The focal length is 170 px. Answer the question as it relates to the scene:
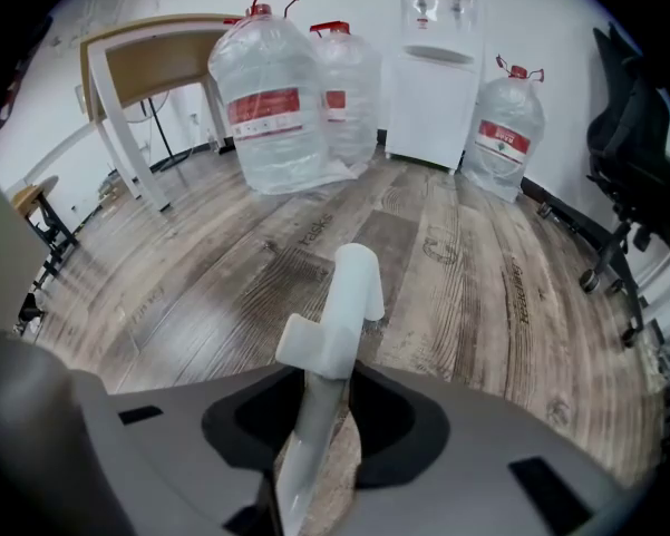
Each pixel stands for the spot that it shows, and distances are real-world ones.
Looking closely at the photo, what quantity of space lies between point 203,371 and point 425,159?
2.809 feet

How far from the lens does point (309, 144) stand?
374 millimetres

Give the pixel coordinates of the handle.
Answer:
(333, 324)

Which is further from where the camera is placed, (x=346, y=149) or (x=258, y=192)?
(x=346, y=149)

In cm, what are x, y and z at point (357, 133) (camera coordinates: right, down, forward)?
(7.7, -45.1, 48.5)

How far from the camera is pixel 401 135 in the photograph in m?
0.54

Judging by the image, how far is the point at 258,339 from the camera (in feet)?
0.59

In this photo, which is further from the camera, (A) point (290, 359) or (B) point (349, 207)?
(B) point (349, 207)

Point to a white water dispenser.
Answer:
[436,90]

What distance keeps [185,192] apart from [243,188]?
36.8 cm

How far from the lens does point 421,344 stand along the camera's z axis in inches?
6.87

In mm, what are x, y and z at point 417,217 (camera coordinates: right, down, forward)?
(176, -109, 338)

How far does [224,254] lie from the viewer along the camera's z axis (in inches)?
10.92

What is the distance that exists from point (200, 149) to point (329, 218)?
2.27m

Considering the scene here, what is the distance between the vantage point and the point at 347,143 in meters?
0.50

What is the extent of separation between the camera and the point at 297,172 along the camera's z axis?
39.8 centimetres

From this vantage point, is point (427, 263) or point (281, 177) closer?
point (427, 263)

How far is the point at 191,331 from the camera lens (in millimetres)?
182

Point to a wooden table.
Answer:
[152,58]

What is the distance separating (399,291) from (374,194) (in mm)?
281
